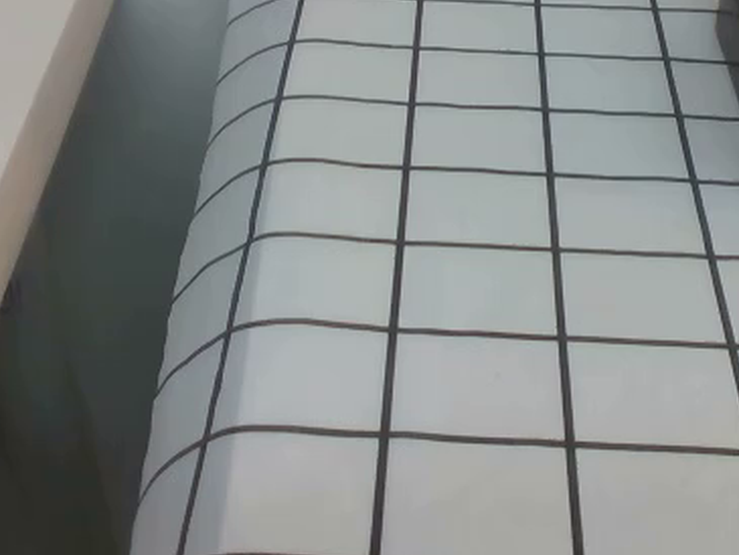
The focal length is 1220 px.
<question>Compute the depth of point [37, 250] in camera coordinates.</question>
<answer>about 692 millimeters</answer>
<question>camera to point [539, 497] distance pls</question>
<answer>about 316 millimeters</answer>
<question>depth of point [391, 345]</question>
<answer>about 359 millimeters</answer>
